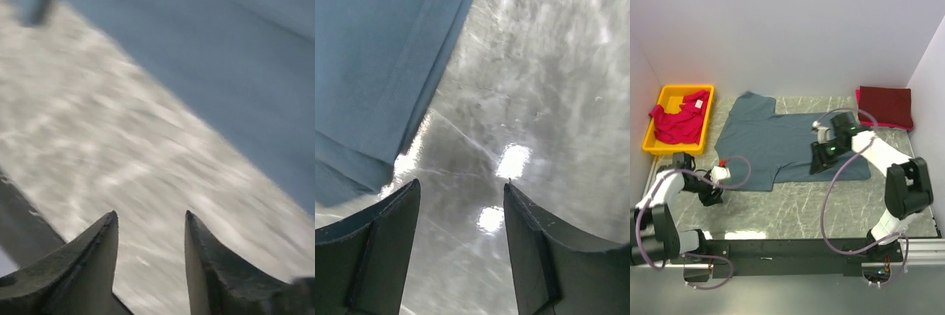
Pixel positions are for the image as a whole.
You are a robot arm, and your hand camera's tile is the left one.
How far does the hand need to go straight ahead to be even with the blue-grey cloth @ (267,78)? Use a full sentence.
In the pointing direction, the distance still to close between the jaws and the blue-grey cloth @ (267,78) is 9.4 centimeters.
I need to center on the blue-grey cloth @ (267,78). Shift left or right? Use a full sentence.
From the hand's current position, the blue-grey cloth @ (267,78) is to the right.
